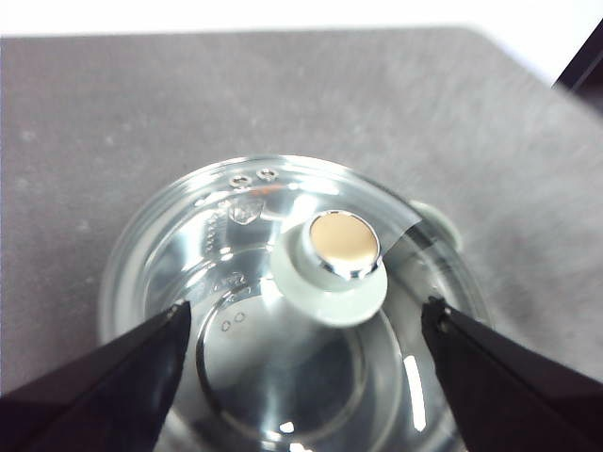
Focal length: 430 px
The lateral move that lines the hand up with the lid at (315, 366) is 0.6 centimeters right.
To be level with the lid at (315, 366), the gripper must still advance 18.1 centimeters.
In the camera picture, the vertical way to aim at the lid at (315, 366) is down.
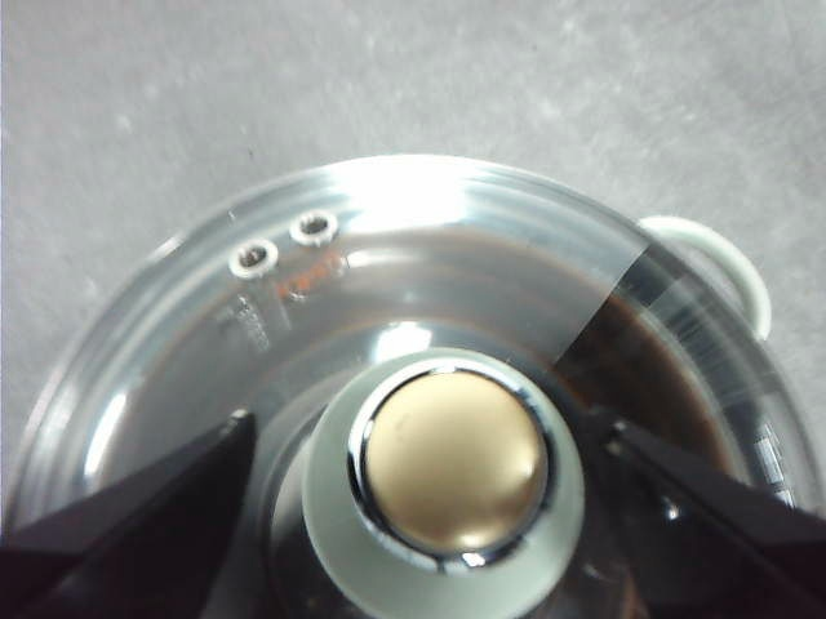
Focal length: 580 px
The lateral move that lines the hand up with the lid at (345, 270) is 3.0 centimeters left.
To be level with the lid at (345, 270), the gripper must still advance 10.1 centimeters.
